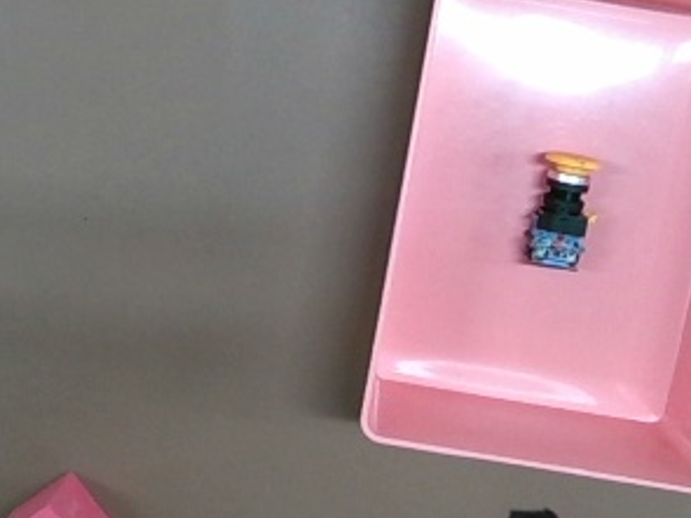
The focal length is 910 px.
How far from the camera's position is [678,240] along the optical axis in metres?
0.67

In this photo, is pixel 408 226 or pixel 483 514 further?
pixel 483 514

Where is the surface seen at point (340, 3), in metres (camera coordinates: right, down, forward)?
(-0.004, -0.183, 0.638)

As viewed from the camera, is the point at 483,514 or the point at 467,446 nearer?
the point at 467,446

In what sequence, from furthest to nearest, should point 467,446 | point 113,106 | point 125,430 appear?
point 125,430 > point 113,106 > point 467,446

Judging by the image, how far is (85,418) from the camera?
2.284 feet

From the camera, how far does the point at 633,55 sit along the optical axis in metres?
0.64

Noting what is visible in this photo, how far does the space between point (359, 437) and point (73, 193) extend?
282mm

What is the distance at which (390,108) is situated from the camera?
2.140 ft

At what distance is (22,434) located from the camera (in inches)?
27.51

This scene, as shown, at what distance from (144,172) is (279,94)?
0.12 m

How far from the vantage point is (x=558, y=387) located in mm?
690

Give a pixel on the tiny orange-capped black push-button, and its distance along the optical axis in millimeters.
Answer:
[563, 212], 639 millimeters

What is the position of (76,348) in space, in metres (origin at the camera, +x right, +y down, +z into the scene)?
(-0.205, 0.067, 0.685)

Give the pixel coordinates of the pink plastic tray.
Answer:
(401,240)

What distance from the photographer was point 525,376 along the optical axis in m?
0.69

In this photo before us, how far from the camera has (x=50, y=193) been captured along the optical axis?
663 millimetres

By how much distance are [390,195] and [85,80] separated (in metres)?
0.24

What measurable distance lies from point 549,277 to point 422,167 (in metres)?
0.12
